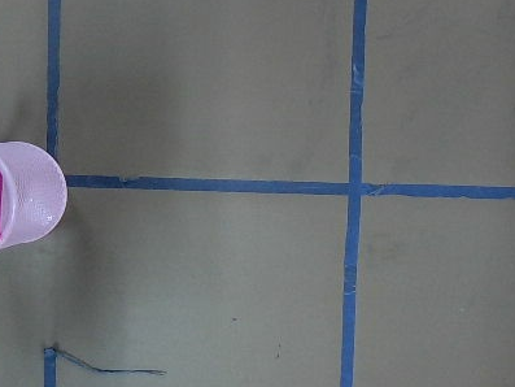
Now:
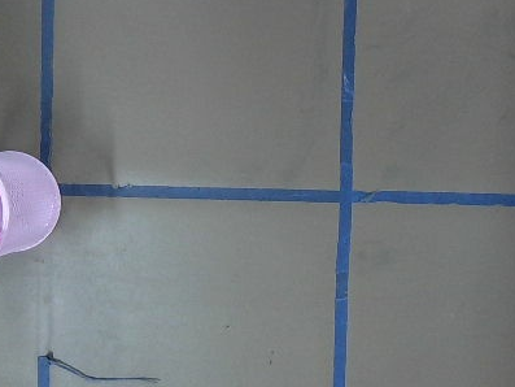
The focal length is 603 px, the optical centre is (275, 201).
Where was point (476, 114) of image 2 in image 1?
[488, 106]
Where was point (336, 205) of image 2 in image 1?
[345, 198]
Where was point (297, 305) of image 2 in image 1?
[305, 299]
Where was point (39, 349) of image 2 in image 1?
[45, 341]
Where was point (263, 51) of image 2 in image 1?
[272, 41]
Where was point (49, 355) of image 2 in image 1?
[55, 347]
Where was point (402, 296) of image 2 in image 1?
[411, 290]
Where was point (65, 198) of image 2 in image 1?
[72, 189]
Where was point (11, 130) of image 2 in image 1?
[17, 121]
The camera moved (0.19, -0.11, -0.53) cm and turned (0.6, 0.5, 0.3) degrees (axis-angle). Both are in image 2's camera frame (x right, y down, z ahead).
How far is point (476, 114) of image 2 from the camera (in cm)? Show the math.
Same point in image 1: (488, 106)
Lens distortion: small
With the camera's turn undone = (488, 106) rotated by (-0.6, -0.5, -0.3) degrees = (481, 112)
Shift in x = 481 - 476 = 5 px, too small to triangulate
Depth: about 48.5 cm
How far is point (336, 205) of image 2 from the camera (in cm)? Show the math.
Same point in image 1: (345, 198)
Lens distortion: small
With the camera's turn undone = (345, 198) rotated by (-0.6, -0.5, -0.3) degrees = (340, 204)
Shift in x = 340 - 336 = 4 px, too small to triangulate
Depth: about 49.2 cm
